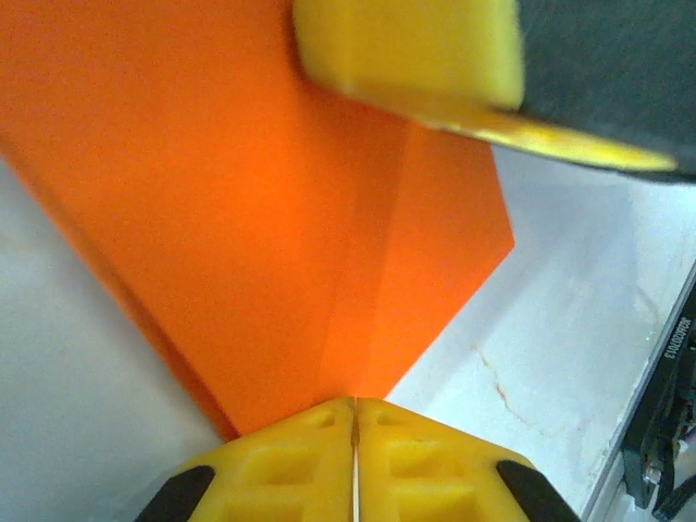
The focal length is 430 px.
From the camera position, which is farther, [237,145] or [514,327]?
[514,327]

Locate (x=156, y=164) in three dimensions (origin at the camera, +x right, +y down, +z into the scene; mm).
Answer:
(-28, -14, 62)

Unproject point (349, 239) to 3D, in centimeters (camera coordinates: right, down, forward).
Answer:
(0.0, -0.4, 8.9)

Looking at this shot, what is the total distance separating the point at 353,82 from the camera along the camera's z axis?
0.07m

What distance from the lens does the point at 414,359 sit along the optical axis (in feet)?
0.36

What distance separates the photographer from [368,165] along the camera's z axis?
0.09 metres

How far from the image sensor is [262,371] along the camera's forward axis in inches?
3.12

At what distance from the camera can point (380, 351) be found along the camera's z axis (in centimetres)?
10.0

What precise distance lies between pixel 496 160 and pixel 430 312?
4.9 centimetres

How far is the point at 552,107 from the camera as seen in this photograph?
0.05 m

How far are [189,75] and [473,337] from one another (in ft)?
0.33

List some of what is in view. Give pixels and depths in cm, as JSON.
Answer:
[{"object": "paper", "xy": [239, 218], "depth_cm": 7.2}]

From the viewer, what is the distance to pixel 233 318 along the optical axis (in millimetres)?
74

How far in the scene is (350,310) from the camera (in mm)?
92

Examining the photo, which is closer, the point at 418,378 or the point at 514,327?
the point at 418,378

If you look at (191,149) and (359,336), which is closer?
(191,149)

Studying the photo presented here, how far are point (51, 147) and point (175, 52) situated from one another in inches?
0.86

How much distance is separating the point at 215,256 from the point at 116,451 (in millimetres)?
33
